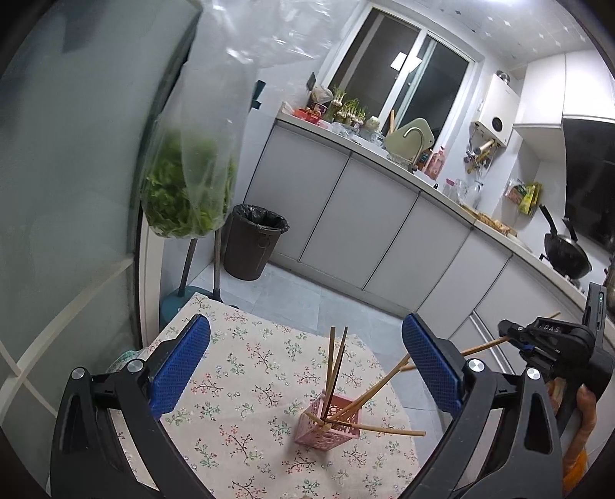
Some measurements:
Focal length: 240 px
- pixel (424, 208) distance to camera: 111.7 centimeters
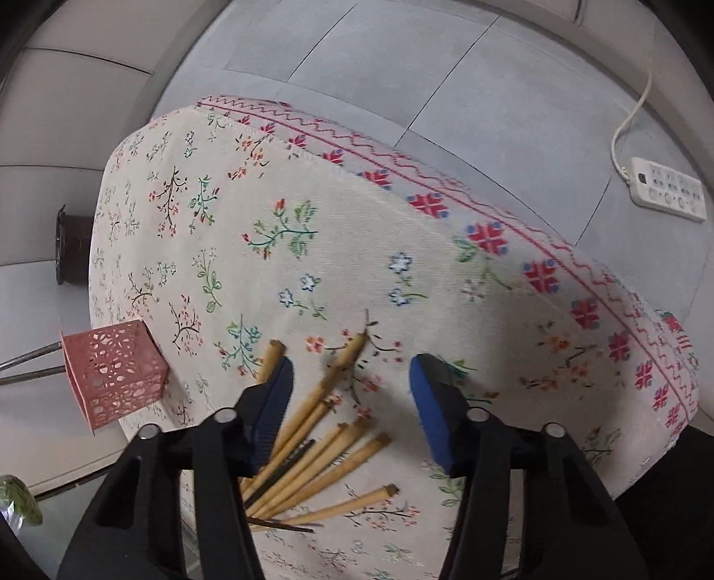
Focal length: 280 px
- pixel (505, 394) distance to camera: 10.4 centimeters
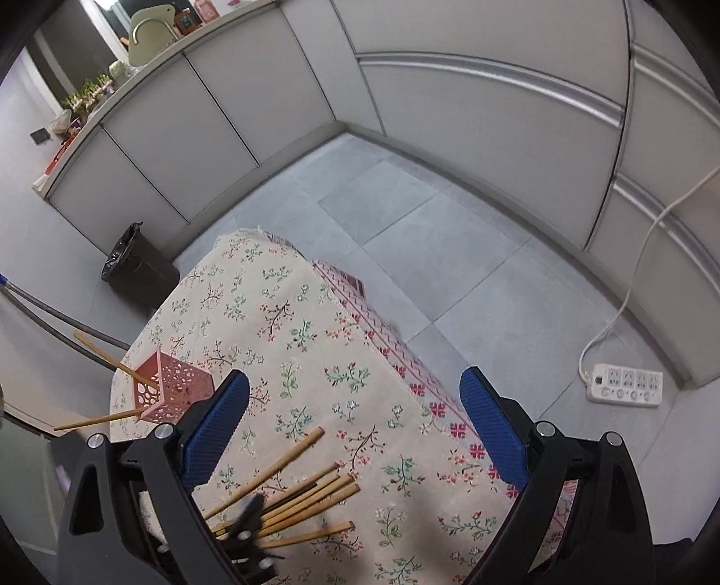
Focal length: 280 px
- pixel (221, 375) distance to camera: 35.1 centimeters
